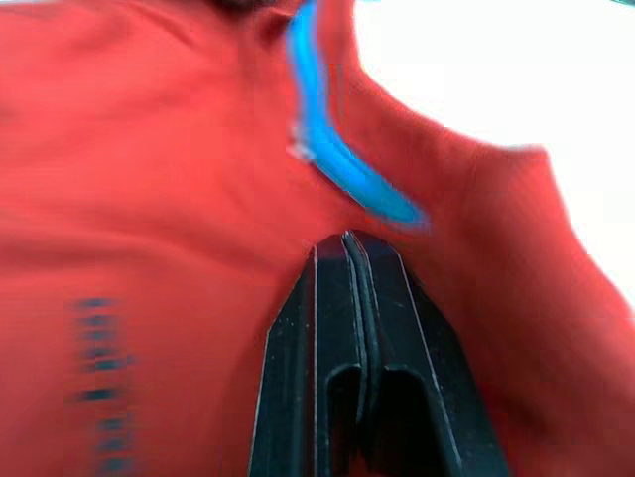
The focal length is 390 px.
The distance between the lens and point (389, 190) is 0.093 m.
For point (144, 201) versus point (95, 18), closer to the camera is point (144, 201).
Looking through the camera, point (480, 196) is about 0.064 m away.
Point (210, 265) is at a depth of 0.093 m.
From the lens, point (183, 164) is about 0.110 m away.
